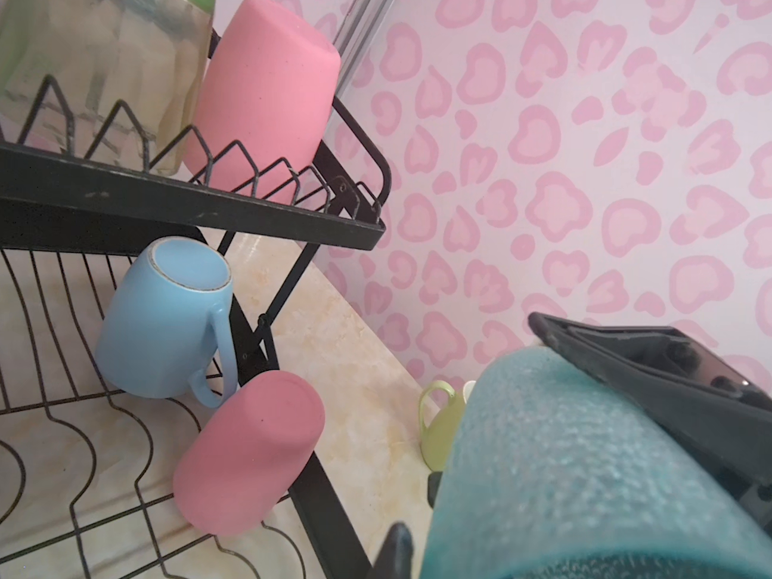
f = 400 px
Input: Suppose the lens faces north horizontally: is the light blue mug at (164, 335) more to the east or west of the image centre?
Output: West.
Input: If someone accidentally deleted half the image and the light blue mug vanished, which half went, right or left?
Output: Left.
